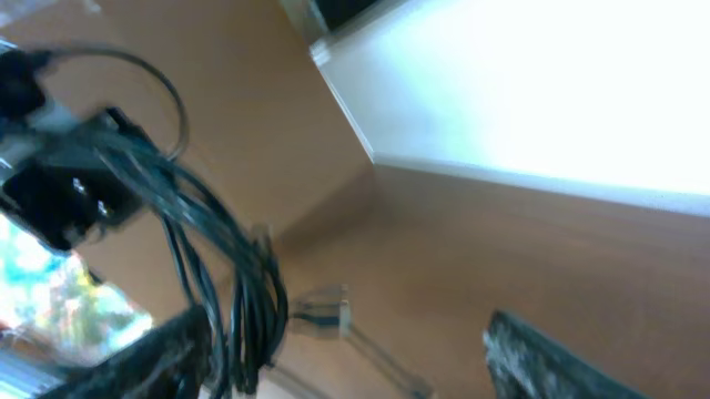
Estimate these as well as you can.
### camera to the surface at (601, 214) distance pls
(Unit: millimetres)
Its depth is about 517 mm.

### camera to the surface at (565, 146) distance pls
(Unit: millimetres)
Its depth is about 560 mm.

### camera to the surface at (176, 283) distance pls
(Unit: millimetres)
Its depth is about 1029 mm.

### camera to the surface at (409, 378) distance pls
(Unit: millimetres)
Its depth is about 468 mm.

### camera to the surface at (492, 217) distance pls
(Unit: millimetres)
Its depth is about 643 mm.

